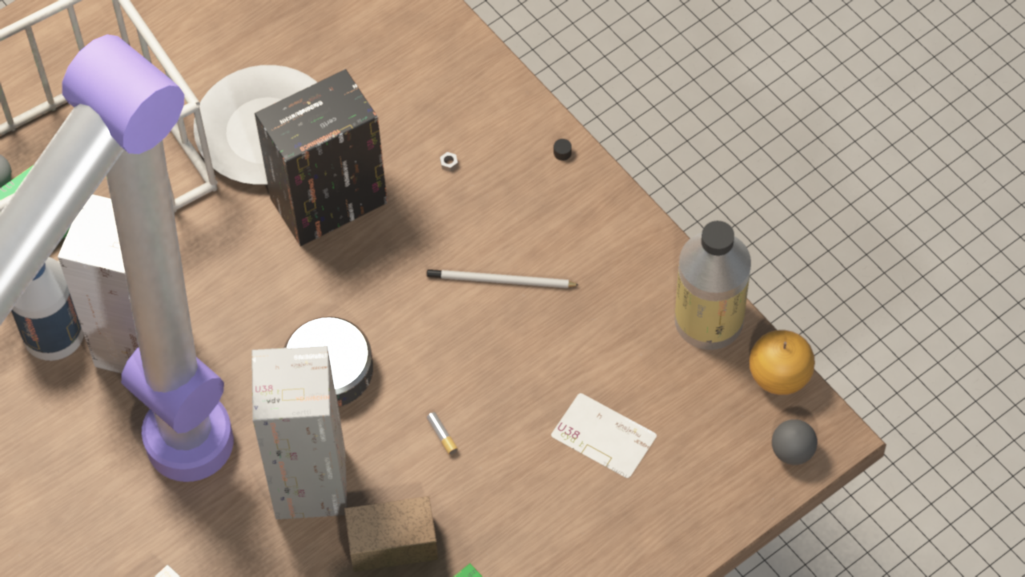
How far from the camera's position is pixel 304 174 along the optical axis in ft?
7.95

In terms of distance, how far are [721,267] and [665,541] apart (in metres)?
0.26

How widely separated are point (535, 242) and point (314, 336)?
9.69 inches

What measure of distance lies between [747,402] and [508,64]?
45.2 cm

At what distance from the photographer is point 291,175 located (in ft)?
7.91

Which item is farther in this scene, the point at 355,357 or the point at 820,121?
the point at 820,121

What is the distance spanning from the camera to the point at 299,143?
7.862 ft

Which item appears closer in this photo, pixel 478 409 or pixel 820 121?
pixel 478 409

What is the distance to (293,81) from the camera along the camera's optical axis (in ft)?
8.55

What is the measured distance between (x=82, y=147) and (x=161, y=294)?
24.8cm

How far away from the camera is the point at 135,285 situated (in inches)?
83.95

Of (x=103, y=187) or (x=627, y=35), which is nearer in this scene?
(x=103, y=187)

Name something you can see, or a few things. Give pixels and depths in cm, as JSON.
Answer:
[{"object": "battery", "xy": [442, 433], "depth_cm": 240.9}, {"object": "nut", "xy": [448, 166], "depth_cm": 255.8}]

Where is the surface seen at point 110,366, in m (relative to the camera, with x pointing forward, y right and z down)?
(2.450, -0.385, 0.075)

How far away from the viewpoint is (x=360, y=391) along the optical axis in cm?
243.1

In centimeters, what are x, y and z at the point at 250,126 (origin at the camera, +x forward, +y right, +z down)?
(259.0, -26.6, -16.4)

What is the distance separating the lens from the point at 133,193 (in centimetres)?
201.1

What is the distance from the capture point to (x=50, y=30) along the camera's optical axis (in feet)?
8.72
